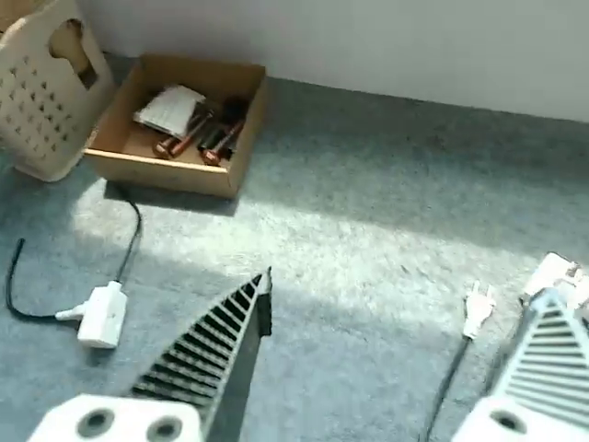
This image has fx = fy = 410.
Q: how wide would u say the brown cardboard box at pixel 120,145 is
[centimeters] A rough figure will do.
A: 16 centimeters
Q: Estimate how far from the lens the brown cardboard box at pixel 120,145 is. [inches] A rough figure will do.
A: 18 inches
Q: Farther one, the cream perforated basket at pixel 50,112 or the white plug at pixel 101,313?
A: the cream perforated basket
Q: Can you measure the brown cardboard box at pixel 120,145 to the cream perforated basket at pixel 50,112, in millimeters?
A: 72 millimeters
